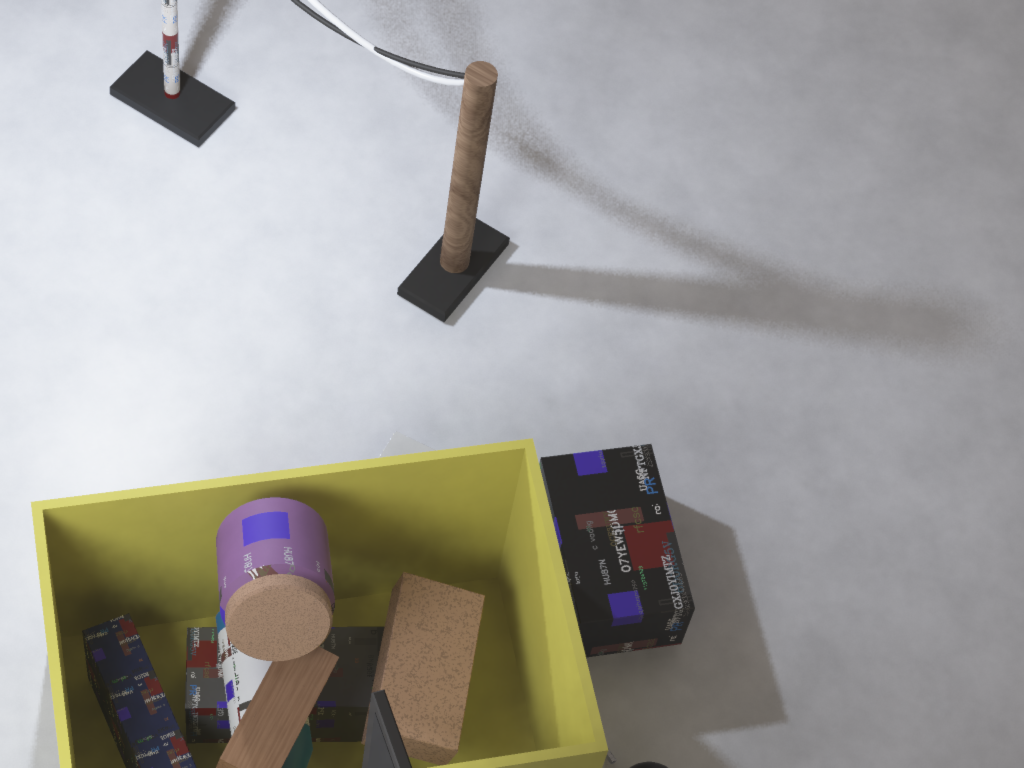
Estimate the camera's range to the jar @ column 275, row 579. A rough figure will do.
roughly 1.6 m

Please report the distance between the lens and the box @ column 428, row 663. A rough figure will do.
roughly 1.8 m

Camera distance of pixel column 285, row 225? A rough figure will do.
roughly 2.1 m

